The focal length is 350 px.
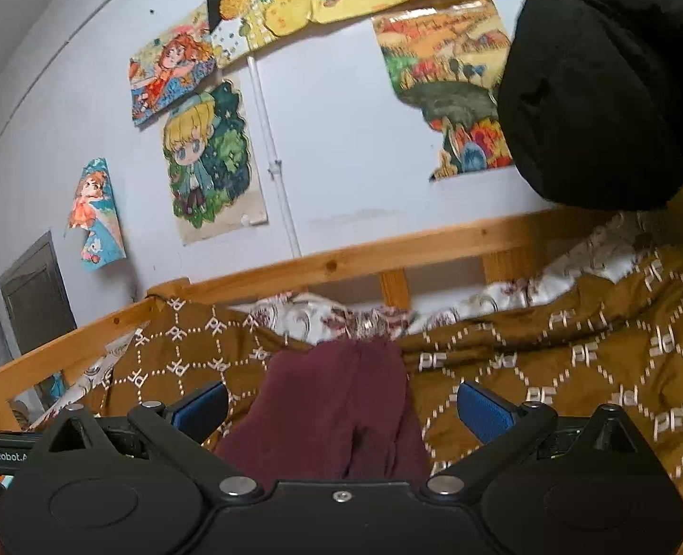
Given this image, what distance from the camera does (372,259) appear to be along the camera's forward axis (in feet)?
2.040

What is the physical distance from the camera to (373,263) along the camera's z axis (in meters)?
0.623

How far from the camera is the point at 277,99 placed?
669 mm

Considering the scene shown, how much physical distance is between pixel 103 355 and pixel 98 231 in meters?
0.334

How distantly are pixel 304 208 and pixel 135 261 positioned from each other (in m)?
0.536

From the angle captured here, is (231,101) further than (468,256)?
Yes

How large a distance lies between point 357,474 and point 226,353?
1.155 ft

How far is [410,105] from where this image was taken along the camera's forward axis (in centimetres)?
60.0

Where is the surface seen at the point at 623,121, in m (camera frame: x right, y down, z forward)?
(0.263, -0.152, 0.231)

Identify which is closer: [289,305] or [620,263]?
[620,263]

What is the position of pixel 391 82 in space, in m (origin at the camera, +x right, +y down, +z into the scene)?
(0.092, -0.371, 0.598)

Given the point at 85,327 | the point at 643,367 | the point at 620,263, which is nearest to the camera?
the point at 643,367

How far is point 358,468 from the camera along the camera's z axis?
0.271m

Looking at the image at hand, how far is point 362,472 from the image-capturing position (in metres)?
0.270

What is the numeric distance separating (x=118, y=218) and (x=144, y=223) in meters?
0.118

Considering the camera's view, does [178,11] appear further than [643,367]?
Yes

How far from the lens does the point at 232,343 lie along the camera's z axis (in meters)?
0.566

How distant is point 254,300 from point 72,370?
402 mm

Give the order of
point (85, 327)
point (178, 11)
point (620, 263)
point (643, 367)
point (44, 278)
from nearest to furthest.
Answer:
point (643, 367)
point (620, 263)
point (85, 327)
point (178, 11)
point (44, 278)

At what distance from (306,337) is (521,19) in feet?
1.875

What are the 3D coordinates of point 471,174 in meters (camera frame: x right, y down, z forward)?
(0.235, -0.189, 0.599)

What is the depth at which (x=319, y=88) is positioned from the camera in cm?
64.0

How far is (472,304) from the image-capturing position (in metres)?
0.538
